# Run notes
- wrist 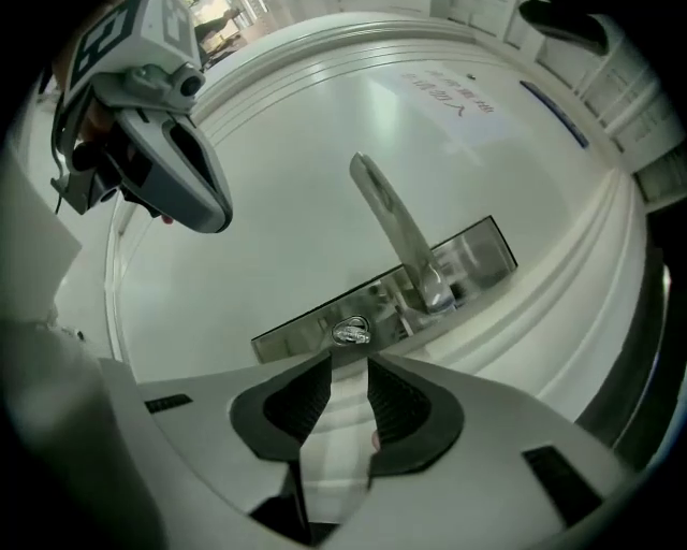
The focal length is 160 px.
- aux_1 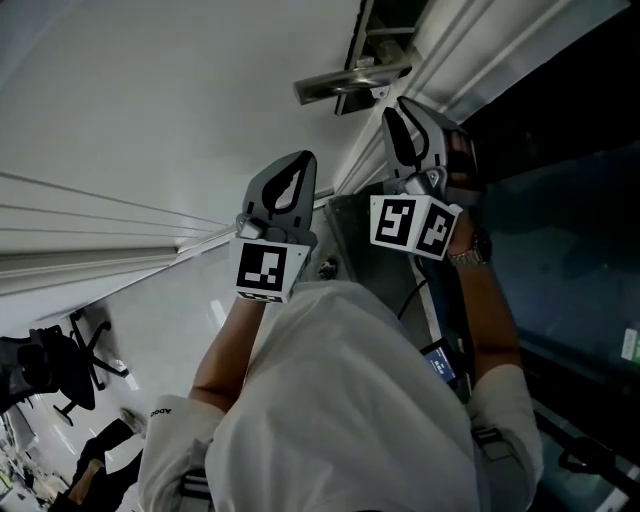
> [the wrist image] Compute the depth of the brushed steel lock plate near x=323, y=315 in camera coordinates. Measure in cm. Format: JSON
{"estimate_cm": 16.5}
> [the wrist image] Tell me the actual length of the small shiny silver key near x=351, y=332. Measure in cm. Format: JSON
{"estimate_cm": 3.9}
